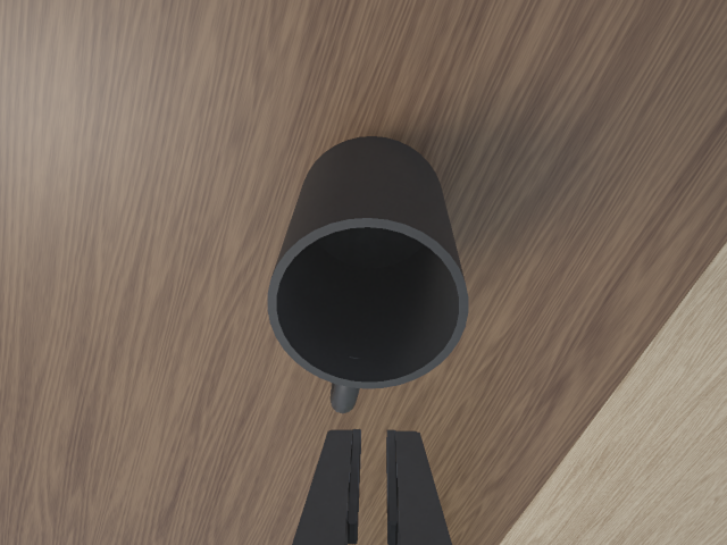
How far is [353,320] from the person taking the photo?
0.776 feet

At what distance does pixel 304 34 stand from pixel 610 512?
5.818 ft

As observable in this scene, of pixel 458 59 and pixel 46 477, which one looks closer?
pixel 458 59

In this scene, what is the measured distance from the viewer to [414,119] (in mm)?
247

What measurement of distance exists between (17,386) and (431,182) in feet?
0.842

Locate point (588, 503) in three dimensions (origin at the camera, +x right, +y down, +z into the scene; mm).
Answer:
(632, 647, 1640)

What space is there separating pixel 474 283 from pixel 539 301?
0.034 m

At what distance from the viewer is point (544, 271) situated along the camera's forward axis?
0.919 ft

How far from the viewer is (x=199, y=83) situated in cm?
24.2

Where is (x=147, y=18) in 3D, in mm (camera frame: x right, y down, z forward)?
(-85, -100, 231)

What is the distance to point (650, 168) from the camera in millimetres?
254

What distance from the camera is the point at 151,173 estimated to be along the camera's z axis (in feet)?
0.858

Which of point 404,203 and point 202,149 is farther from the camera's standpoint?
point 202,149

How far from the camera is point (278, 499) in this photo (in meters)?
0.362

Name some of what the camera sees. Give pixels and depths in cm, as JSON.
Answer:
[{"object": "mug", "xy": [368, 276], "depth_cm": 27.0}]

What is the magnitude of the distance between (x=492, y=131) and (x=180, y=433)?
23.9cm

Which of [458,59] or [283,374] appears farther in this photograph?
[283,374]

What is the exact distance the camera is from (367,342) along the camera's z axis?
0.225 meters
